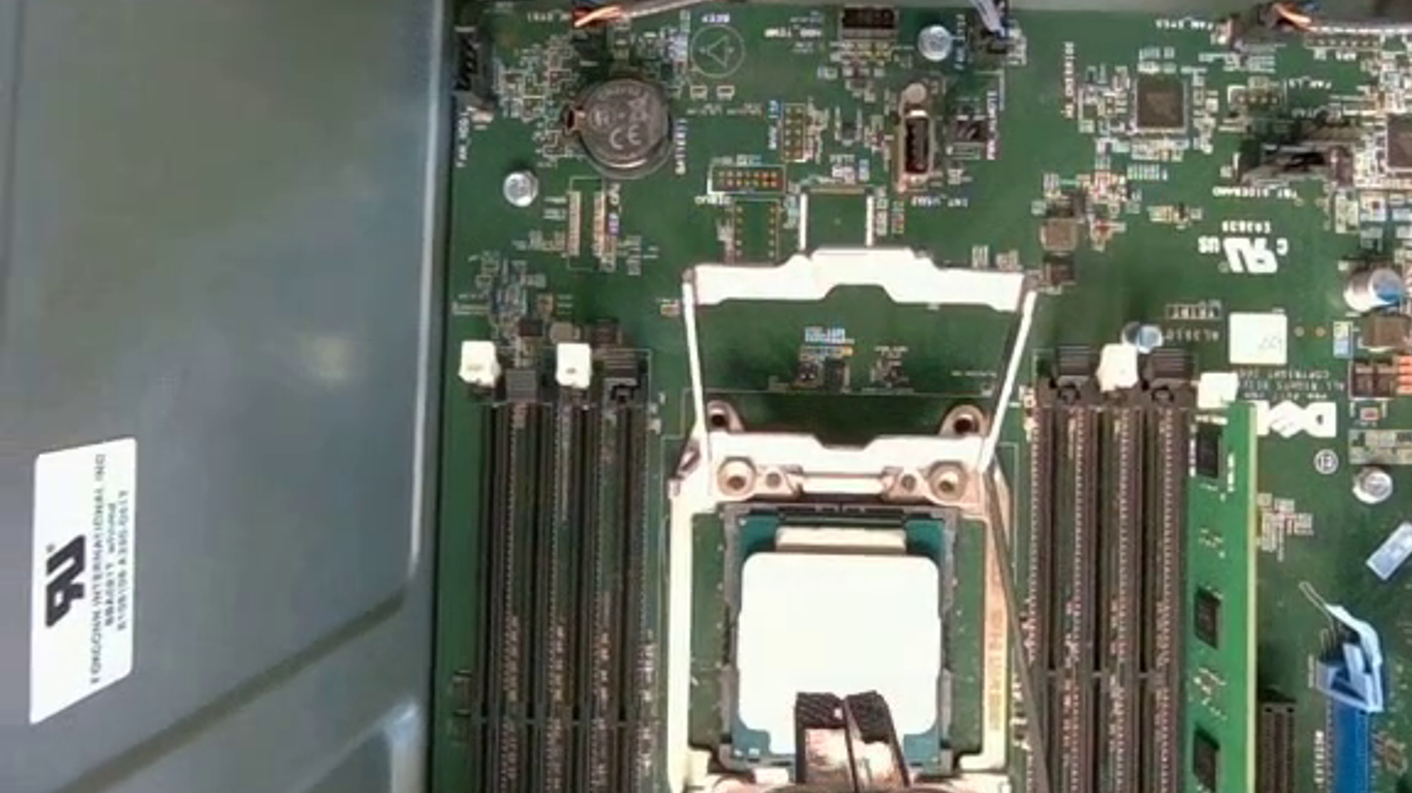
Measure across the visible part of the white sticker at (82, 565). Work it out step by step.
Physical size ≈ 3.0 cm
Endpoints: (80, 701), (84, 448)
Size in the image = sqrt((84 - 80)^2 + (701 - 448)^2) = 253 px
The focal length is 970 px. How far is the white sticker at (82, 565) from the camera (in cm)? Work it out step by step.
Distance = focal length * physical size / size in the image = 970 * 3.0 / 253 = 11.5 cm
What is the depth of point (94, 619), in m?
0.115
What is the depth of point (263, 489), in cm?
15.2
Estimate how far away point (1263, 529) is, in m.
0.218
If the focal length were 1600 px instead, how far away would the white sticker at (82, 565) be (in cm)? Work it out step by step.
Distance = focal length * physical size / size in the image = 1600 * 3.0 / 253 = 19.0 cm
